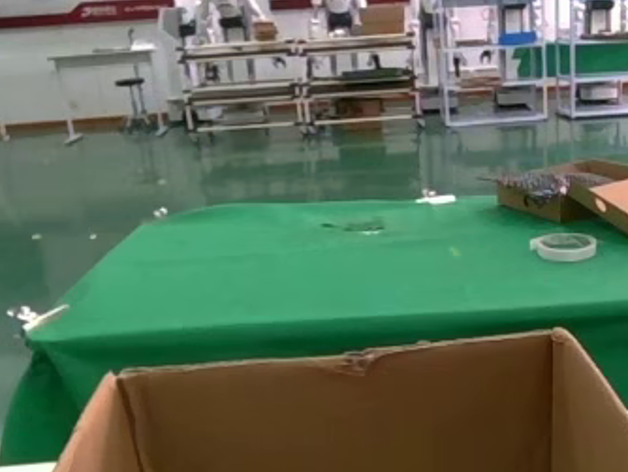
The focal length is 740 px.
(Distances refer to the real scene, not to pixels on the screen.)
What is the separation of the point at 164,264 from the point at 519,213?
0.589m

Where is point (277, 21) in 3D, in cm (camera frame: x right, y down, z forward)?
(-32.5, -203.8, 729.5)

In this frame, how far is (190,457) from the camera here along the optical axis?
411mm

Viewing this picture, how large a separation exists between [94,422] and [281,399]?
93mm

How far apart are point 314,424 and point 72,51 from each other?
737.7 centimetres

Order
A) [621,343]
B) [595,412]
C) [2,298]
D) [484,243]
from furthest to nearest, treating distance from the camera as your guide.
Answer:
1. [2,298]
2. [484,243]
3. [621,343]
4. [595,412]

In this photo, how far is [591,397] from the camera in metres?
0.330

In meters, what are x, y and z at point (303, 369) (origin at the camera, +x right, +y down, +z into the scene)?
(-0.005, 0.071, 0.391)

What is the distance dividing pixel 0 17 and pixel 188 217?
21.444ft

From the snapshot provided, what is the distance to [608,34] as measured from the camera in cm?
574.0

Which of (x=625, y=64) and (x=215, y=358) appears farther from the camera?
(x=625, y=64)

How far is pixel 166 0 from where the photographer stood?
7.105 metres

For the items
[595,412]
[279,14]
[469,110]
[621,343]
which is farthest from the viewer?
[279,14]

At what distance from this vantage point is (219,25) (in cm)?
678.0

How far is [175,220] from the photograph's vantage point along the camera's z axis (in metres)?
1.395

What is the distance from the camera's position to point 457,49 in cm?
631.0

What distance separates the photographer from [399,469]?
40.9 cm

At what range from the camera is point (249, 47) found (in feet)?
20.985

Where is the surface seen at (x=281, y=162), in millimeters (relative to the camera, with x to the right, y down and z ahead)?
(-221, -523, 5465)

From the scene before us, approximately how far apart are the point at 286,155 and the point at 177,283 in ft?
15.537

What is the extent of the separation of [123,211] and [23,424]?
3867 millimetres

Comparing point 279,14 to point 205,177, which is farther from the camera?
point 279,14

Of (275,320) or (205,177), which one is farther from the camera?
(205,177)
